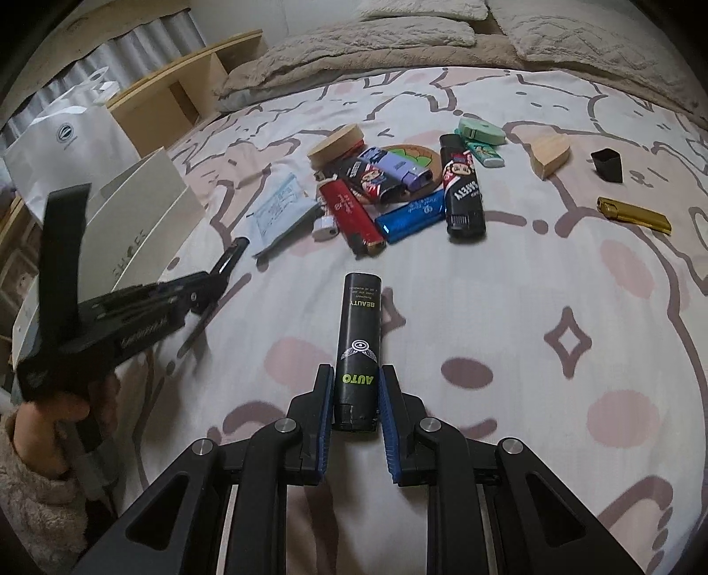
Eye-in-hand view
the black tube at (359, 326) physical width: 1.8 centimeters.
the patterned bedsheet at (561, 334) depth: 10.4 centimeters.
point-to-point distance the patterned bedsheet at (561, 334)–the black tube at (359, 326): 9.9 centimeters.
sensor-to-black tube at (359, 326) distance: 12.2 centimeters.
